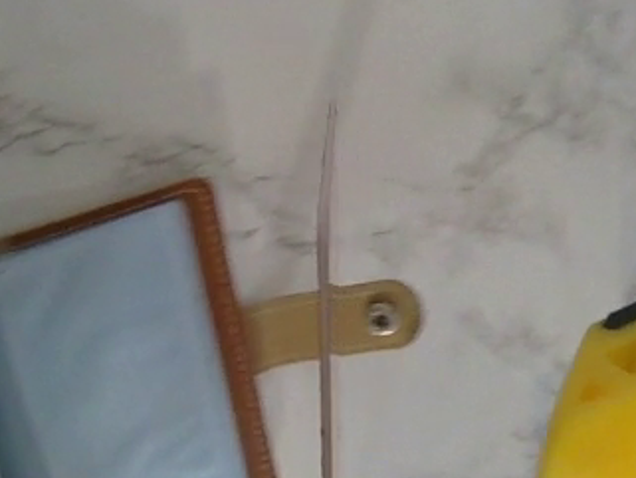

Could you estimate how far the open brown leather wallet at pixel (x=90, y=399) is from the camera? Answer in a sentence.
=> The open brown leather wallet at pixel (x=90, y=399) lies at roughly 17.6 cm from the camera.
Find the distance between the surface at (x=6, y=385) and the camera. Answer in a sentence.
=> The camera sees the surface at (x=6, y=385) at a depth of 16.1 cm.
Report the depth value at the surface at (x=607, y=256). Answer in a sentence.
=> Along the camera's viewing axis, the surface at (x=607, y=256) is 45.2 cm out.
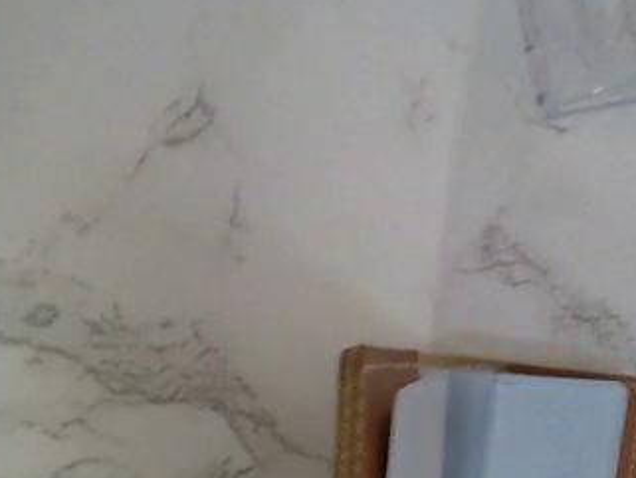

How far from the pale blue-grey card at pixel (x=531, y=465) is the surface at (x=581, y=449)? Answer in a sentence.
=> The direct distance between the surface at (x=581, y=449) and the pale blue-grey card at pixel (x=531, y=465) works out to 2.1 cm.
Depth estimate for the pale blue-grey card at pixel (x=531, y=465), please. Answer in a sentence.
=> Seen from the camera, the pale blue-grey card at pixel (x=531, y=465) lies at a depth of 18.2 cm.
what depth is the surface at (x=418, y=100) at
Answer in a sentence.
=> The surface at (x=418, y=100) lies at roughly 18.1 cm from the camera.
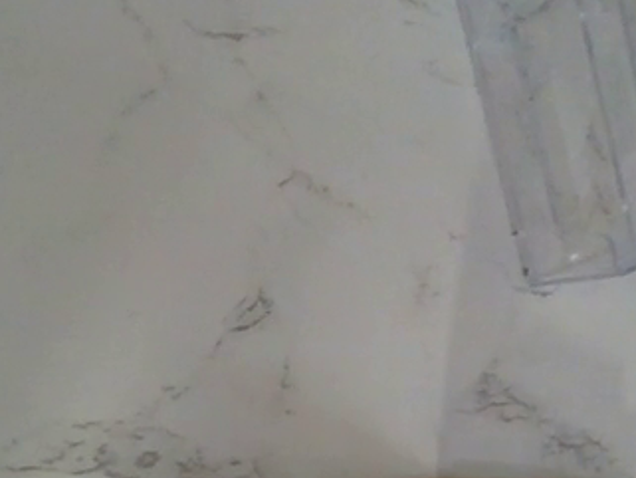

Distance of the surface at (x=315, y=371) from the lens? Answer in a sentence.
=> From the lens, the surface at (x=315, y=371) is about 20.7 cm away.
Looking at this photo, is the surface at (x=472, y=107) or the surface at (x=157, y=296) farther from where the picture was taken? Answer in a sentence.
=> In terms of distance to the camera, between the surface at (x=472, y=107) and the surface at (x=157, y=296) the larger belongs to the surface at (x=472, y=107).
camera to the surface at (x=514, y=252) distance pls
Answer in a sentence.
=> Measured from the camera, the surface at (x=514, y=252) is 25.2 cm away.
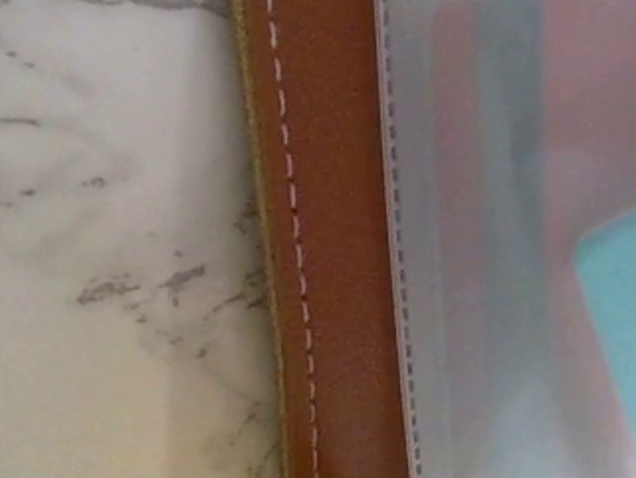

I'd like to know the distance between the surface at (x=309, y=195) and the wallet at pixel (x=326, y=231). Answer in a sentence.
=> The distance separating the surface at (x=309, y=195) and the wallet at pixel (x=326, y=231) is roughly 0.4 cm.
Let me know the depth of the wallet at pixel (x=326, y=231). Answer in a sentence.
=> The distance from the camera to the wallet at pixel (x=326, y=231) comes out to 8.1 cm.
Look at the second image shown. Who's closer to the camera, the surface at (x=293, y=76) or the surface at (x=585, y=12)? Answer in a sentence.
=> For the surface at (x=293, y=76) versus the surface at (x=585, y=12), closer to the camera is the surface at (x=293, y=76).
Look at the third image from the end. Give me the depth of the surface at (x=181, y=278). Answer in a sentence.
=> Relative to the camera, the surface at (x=181, y=278) sits at a depth of 14.6 cm.
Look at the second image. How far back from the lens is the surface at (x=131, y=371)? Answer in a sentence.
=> From where the picture was taken, the surface at (x=131, y=371) is about 14.0 cm away.
